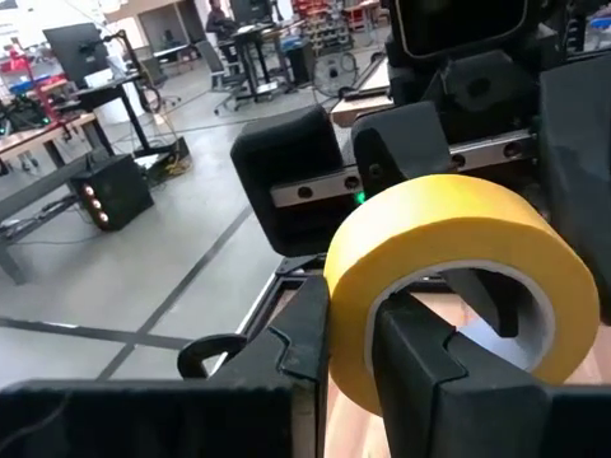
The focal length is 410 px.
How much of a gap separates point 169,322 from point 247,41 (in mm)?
4546

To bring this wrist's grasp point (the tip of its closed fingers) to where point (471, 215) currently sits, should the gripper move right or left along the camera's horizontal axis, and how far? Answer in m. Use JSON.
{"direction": "right", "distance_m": 0.020}

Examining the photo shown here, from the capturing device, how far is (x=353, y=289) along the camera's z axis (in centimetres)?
8.6

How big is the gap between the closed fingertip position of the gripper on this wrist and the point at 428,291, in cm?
51.7

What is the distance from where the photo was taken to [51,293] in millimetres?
2813

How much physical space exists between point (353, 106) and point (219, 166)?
9.507ft

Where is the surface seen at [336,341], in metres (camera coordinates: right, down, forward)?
(0.007, 0.025, 0.091)

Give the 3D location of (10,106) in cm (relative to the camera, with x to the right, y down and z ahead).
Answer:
(-248.5, -103.6, 348.7)

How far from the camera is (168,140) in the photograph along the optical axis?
4.898 metres

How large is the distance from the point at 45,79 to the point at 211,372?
13.328ft

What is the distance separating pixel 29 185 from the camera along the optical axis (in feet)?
10.459

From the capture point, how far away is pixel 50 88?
354.4cm

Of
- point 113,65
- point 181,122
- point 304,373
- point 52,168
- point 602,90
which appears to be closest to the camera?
point 304,373

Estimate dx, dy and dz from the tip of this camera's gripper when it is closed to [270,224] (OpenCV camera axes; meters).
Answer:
(-0.026, -0.022, 0.067)

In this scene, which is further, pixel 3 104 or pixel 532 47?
pixel 3 104

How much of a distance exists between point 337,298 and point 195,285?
8.081 ft

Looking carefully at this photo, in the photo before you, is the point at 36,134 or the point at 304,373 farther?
the point at 36,134

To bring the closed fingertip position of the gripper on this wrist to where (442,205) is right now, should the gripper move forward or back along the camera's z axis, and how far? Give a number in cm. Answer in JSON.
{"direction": "back", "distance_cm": 2.5}

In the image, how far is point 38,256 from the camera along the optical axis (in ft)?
11.060

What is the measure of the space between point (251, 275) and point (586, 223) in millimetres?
2325

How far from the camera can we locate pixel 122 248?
315.0 cm

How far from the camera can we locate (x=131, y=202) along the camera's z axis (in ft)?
11.794

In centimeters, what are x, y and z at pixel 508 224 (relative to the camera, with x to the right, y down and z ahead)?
(3.9, -0.1, 7.9)

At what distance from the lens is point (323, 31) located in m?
5.466

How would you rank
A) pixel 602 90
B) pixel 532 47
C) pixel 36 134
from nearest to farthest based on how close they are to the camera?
pixel 602 90
pixel 532 47
pixel 36 134

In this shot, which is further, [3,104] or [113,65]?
[113,65]

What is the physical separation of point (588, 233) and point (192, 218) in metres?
3.391
